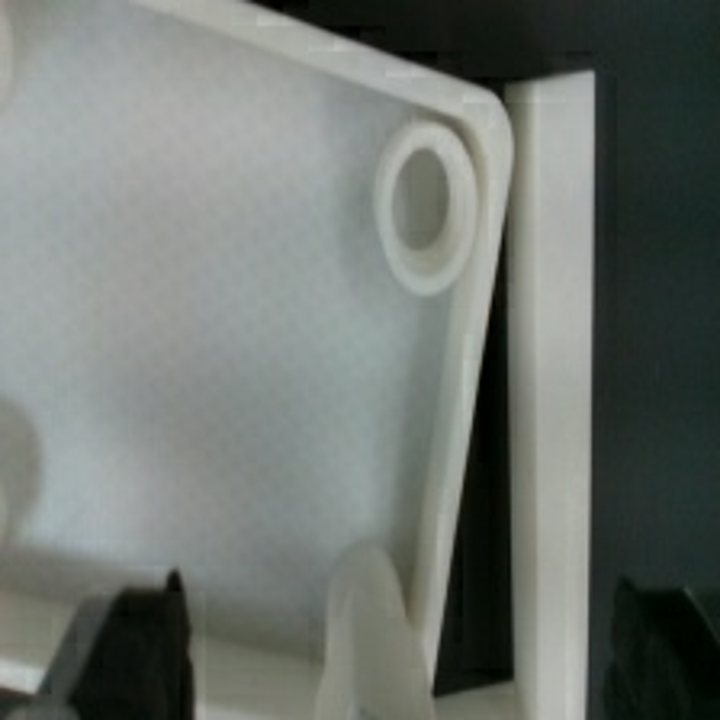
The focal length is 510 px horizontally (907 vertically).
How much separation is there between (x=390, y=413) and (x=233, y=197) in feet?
0.259

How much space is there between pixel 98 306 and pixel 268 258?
66 millimetres

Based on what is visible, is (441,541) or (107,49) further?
(441,541)

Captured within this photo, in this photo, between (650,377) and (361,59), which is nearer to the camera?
(361,59)

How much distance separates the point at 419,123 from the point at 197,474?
119mm

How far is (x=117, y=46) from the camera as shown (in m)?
0.182

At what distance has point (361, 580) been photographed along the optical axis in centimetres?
20.9

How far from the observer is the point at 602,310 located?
211 millimetres

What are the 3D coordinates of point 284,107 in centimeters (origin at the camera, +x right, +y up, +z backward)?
(-3.0, 5.2, -18.9)

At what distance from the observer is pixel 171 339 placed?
200mm

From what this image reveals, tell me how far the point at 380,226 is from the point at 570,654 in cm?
12.3

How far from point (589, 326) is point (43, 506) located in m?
0.217

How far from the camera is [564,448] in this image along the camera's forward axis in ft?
0.623

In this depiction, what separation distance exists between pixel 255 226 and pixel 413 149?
0.064 metres

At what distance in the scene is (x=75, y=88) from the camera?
183 millimetres

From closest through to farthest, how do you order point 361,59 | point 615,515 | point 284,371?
point 361,59 < point 284,371 < point 615,515

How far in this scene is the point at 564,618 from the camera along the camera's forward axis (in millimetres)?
201

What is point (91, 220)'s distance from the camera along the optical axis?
0.626 feet

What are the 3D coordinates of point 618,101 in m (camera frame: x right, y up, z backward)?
(0.098, 0.055, -0.198)

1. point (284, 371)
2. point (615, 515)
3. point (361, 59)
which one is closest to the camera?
point (361, 59)

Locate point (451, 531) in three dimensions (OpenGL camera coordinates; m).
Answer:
(0.037, -0.042, -0.215)

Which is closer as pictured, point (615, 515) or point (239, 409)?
point (239, 409)

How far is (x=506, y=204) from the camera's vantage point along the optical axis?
0.182 meters
